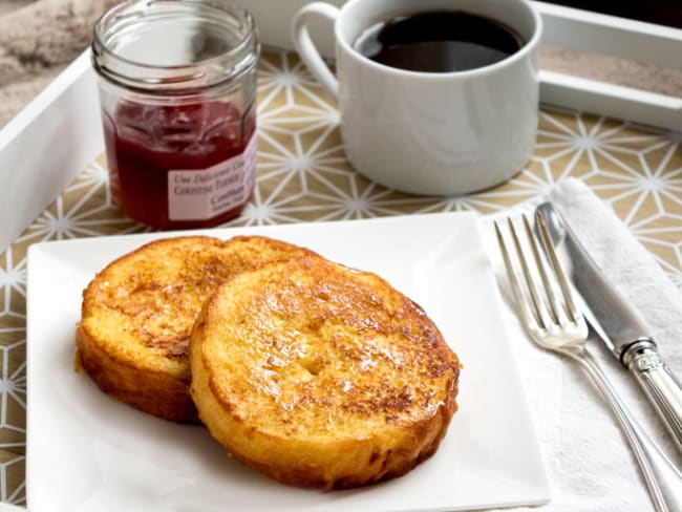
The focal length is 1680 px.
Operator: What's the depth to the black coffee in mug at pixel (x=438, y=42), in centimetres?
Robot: About 73.3 cm
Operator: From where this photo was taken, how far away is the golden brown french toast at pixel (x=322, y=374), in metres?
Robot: About 0.603 m
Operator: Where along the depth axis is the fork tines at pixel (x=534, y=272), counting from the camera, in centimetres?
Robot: About 68.2 cm
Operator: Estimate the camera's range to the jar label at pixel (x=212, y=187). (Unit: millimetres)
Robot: About 708 mm
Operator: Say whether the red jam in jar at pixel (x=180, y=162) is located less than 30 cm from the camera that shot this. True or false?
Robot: False
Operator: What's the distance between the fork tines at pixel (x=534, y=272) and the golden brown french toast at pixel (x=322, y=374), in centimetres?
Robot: About 12.2 cm
